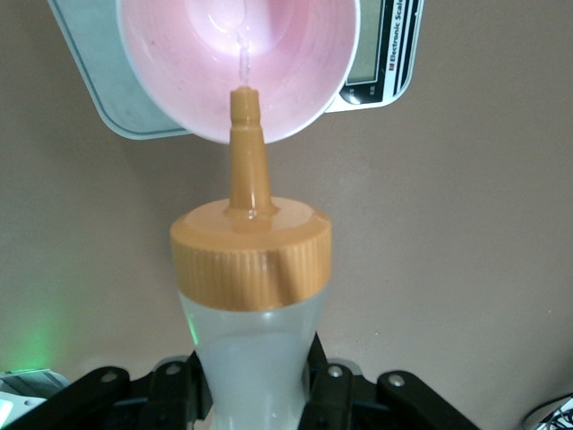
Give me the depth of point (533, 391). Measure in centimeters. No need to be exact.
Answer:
71 centimeters
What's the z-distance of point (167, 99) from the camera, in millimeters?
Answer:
126 millimeters
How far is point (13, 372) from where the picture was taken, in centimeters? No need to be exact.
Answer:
45 centimeters
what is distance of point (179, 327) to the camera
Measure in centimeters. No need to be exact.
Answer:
42 centimeters
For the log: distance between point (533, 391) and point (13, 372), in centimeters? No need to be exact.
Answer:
92 centimeters
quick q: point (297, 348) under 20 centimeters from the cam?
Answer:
yep
